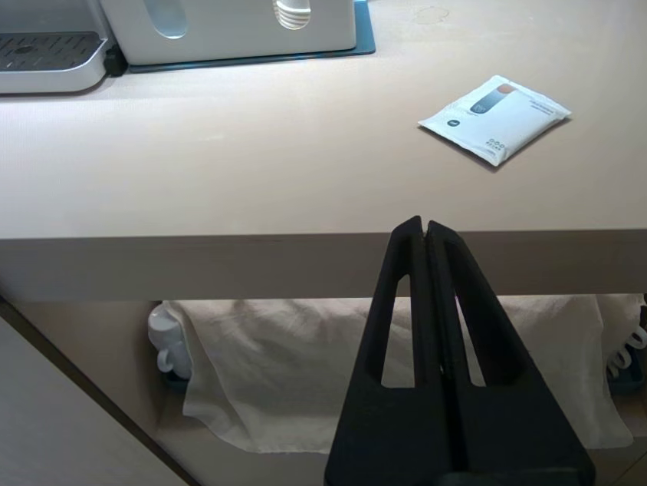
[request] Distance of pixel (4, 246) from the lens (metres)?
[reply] 0.454 metres
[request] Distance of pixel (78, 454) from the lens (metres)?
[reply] 0.842 metres
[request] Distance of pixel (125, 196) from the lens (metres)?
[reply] 0.466 metres
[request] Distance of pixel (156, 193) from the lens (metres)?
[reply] 0.464 metres
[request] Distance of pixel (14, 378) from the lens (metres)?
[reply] 0.640 metres
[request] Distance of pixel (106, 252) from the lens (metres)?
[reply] 0.448 metres
